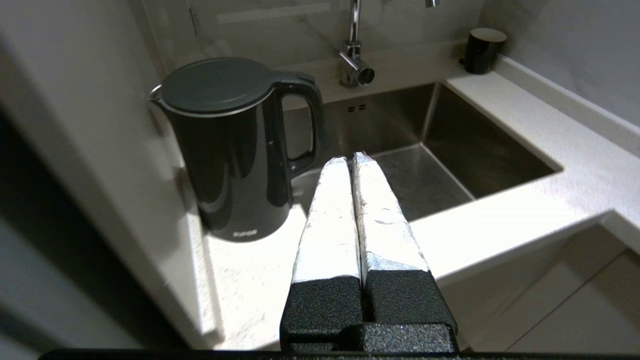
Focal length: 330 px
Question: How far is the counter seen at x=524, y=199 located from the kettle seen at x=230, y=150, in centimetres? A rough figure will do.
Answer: Approximately 51 cm.

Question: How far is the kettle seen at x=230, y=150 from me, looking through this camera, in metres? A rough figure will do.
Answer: Approximately 0.38 m.

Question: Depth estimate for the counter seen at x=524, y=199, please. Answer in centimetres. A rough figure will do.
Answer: Approximately 57 cm.

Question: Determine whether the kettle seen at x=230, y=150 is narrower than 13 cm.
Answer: No.

